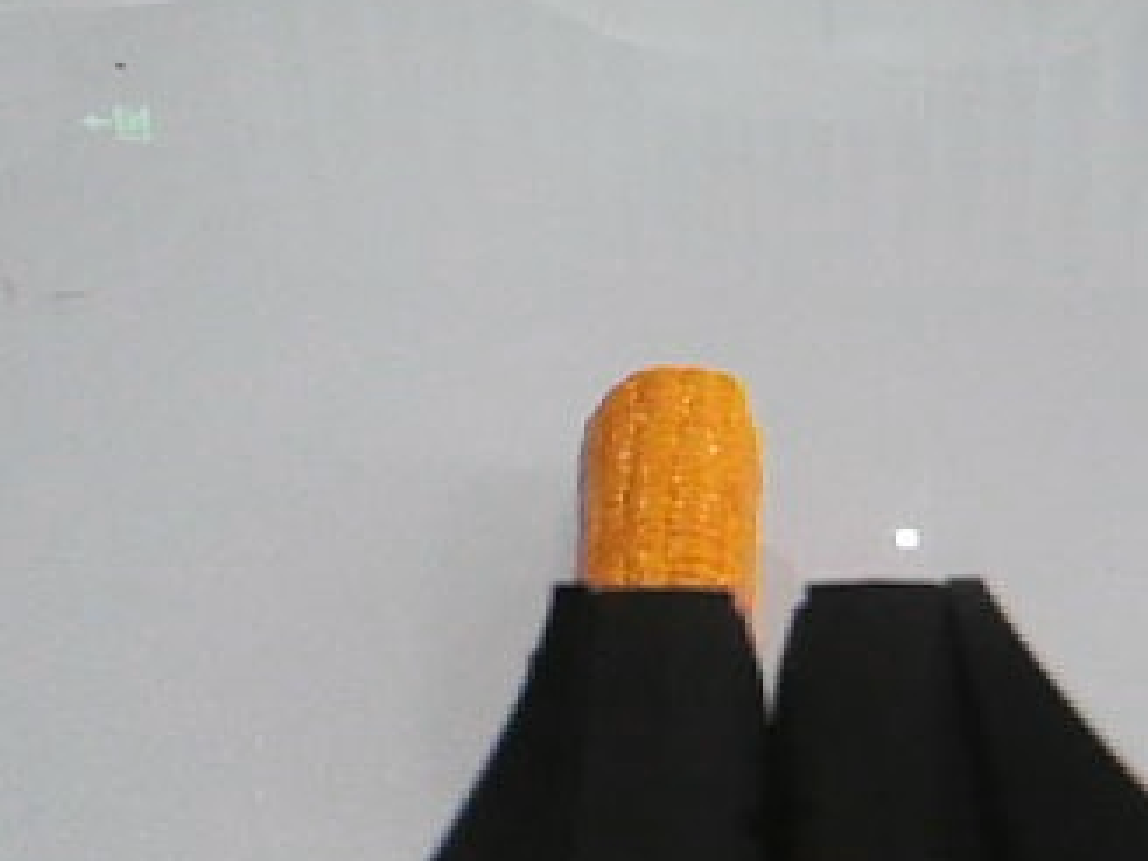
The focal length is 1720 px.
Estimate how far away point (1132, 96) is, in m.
0.706
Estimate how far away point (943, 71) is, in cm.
73.3
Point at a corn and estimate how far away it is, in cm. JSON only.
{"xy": [673, 460], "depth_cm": 38.4}
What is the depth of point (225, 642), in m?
0.400
